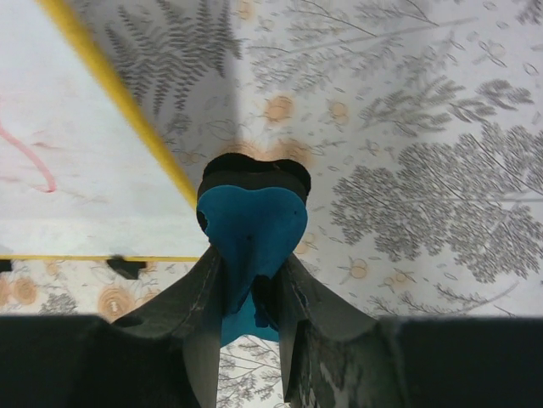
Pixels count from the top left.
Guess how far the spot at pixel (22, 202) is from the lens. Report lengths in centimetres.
About 22.5cm
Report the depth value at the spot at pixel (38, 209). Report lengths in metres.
About 0.230m
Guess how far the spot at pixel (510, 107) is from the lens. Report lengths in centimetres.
About 24.8cm
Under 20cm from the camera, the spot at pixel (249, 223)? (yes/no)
Yes
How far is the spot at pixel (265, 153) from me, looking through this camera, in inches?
About 11.3in
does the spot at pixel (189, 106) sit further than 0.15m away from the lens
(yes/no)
Yes
